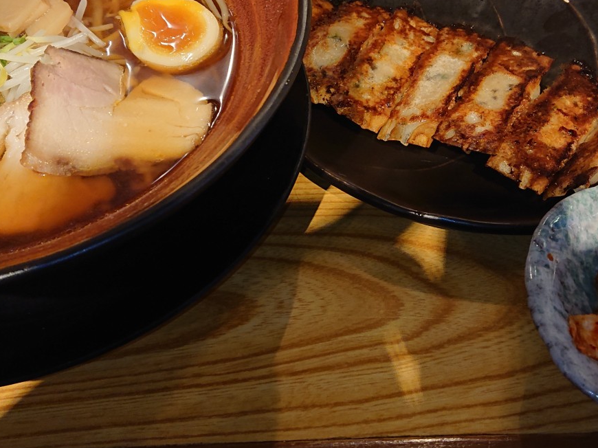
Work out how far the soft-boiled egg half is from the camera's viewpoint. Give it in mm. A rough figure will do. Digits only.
465
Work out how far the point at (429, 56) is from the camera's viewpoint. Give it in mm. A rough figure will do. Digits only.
539
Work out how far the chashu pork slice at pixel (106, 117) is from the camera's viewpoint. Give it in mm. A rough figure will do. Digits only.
428
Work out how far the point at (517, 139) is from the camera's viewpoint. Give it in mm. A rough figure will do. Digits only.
492
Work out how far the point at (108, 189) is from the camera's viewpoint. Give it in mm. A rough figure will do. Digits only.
409
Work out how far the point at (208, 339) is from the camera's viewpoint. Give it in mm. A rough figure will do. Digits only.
436
